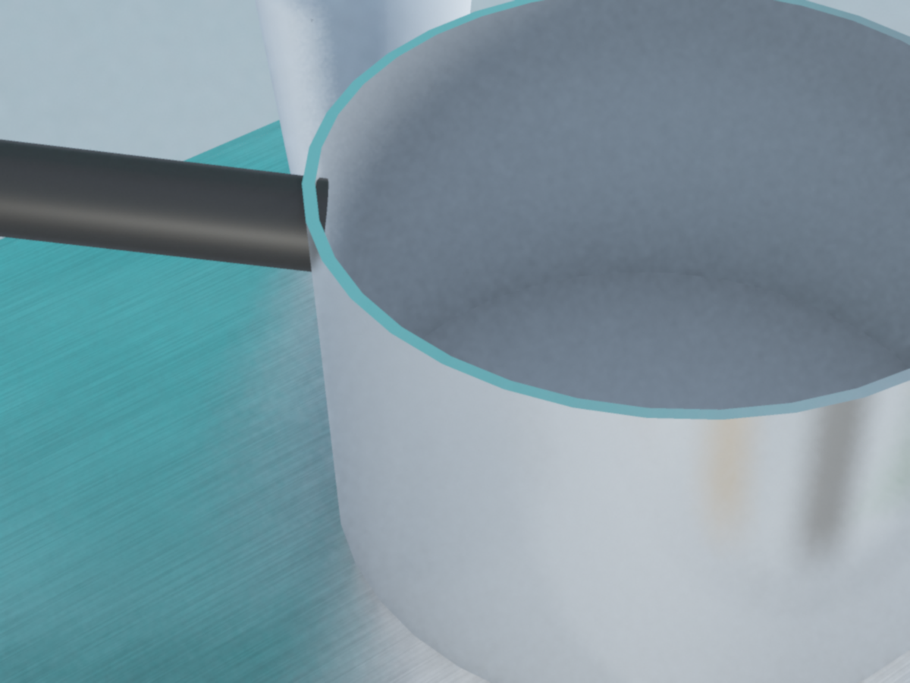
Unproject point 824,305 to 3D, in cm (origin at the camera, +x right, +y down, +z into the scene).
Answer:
(10.3, -1.0, 57.0)

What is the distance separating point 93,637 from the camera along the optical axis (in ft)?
1.60

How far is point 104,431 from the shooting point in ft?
1.79

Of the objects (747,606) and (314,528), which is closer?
(747,606)

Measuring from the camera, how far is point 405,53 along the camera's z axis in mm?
509

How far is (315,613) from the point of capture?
0.49 metres

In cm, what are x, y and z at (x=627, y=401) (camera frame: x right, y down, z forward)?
(4.6, 1.6, 54.4)

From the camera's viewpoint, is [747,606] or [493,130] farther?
[493,130]

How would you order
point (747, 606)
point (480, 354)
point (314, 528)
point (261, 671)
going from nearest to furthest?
1. point (747, 606)
2. point (261, 671)
3. point (314, 528)
4. point (480, 354)

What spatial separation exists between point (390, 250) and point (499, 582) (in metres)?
0.12

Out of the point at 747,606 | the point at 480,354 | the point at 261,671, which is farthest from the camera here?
the point at 480,354

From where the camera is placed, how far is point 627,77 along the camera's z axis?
1.794 feet

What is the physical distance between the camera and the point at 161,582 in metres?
0.50

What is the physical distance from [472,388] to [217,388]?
0.16 meters

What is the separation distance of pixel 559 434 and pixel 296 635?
0.11 metres

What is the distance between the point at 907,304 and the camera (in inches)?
21.43

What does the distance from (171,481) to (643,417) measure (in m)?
0.17

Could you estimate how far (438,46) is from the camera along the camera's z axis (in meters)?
0.52

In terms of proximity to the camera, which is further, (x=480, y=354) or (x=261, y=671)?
(x=480, y=354)

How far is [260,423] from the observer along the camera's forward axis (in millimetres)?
546

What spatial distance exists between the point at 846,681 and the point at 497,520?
96mm

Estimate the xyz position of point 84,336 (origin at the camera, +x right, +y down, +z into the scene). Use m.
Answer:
(-0.104, -0.001, 0.576)

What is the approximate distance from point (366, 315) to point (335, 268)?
0.02 meters
